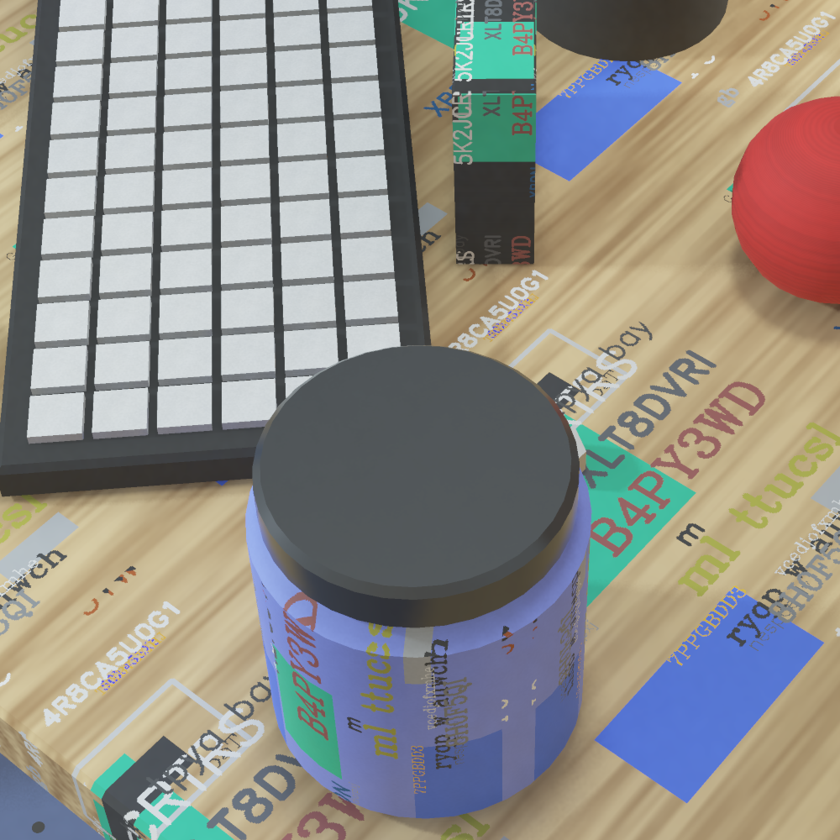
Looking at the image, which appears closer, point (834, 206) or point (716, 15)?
point (834, 206)

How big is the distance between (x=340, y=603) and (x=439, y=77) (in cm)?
30.6

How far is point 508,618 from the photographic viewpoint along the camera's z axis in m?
0.47

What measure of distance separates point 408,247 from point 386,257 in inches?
0.41

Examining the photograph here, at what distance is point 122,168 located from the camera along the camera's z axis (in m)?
0.67

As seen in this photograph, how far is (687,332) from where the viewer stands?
0.63 meters

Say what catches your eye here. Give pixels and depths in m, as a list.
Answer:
- jar [421, 578]: 0.453 m

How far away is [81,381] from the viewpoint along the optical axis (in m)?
0.61

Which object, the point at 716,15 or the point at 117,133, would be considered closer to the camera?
the point at 117,133

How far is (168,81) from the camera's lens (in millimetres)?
695

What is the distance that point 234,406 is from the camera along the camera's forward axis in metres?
0.60

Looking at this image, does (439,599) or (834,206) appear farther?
(834,206)

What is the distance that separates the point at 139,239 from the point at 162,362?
0.178 feet

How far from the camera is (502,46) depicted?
2.016 ft

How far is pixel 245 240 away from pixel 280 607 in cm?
19.8

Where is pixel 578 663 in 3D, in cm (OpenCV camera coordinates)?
(4.0, 6.2, 51.3)

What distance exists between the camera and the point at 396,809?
51.7 cm

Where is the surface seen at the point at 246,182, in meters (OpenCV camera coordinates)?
(-0.057, -0.077, 0.660)
